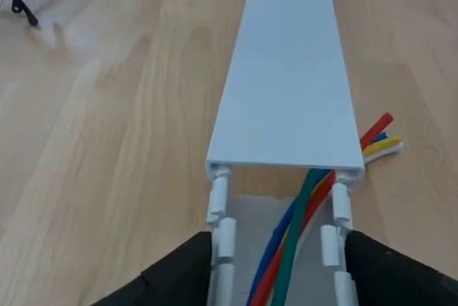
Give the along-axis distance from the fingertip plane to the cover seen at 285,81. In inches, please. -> Approx. 1.7 in.
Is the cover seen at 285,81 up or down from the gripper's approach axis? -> Up.
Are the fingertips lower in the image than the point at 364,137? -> Yes.
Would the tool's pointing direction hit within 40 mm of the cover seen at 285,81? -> No.
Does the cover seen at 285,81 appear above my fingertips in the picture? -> Yes.
